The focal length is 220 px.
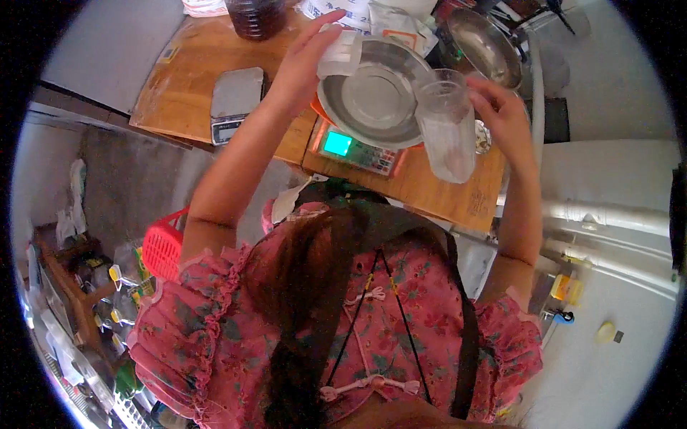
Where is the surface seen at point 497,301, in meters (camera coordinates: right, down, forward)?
(0.171, 0.097, 0.204)

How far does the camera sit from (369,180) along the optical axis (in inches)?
23.69

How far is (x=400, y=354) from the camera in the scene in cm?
16.6

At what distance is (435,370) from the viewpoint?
15.3cm

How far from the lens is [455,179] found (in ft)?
1.231

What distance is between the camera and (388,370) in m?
0.152

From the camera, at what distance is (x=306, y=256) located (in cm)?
19.4

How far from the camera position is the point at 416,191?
643 millimetres

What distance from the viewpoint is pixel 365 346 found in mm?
167

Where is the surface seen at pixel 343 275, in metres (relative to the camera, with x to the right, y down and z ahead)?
(-0.006, 0.053, 0.203)

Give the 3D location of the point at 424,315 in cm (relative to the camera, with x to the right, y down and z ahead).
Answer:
(7.8, 10.2, 20.7)

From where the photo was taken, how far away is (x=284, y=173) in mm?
1316
